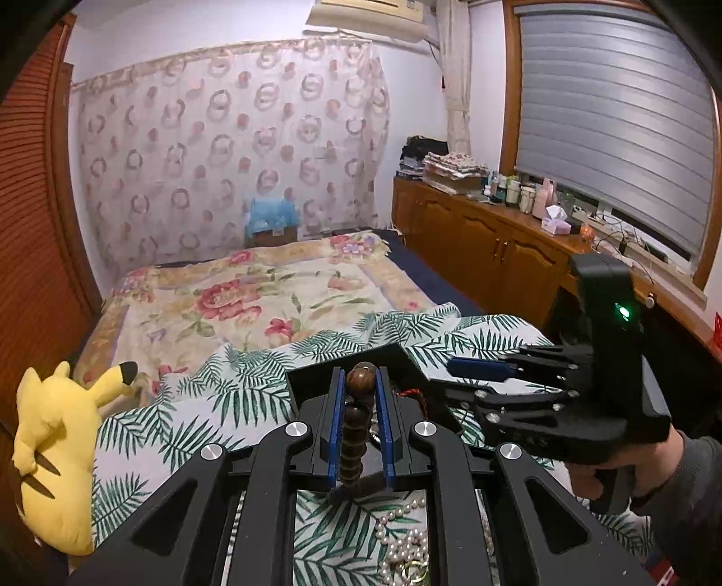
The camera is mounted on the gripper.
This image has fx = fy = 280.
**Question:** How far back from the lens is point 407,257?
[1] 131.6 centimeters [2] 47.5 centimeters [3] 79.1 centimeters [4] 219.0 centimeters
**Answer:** 1

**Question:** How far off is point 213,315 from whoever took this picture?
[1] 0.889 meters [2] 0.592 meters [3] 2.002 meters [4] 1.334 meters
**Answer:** 1

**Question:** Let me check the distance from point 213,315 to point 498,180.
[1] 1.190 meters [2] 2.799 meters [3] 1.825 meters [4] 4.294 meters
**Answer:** 3

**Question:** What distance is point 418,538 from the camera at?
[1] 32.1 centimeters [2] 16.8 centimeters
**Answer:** 2

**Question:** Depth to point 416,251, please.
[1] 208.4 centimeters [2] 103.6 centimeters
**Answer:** 1

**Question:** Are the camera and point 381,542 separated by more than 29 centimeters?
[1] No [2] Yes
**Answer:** 1

